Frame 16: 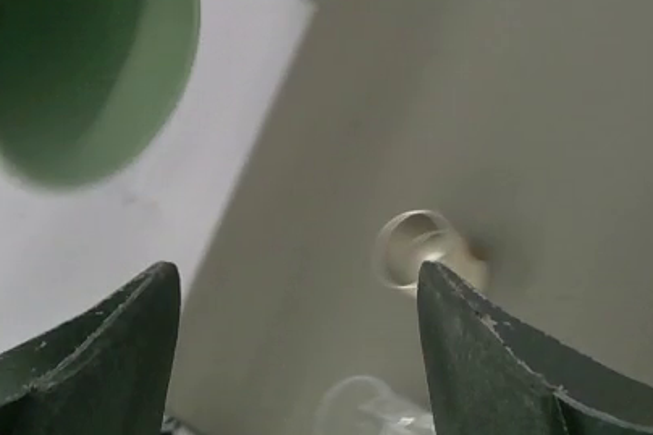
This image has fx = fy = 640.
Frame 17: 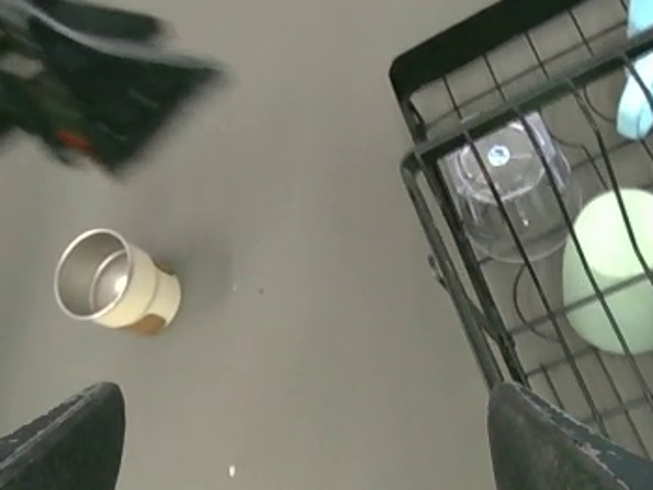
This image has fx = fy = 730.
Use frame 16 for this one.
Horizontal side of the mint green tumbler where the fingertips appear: right
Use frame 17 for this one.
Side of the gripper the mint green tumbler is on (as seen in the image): right
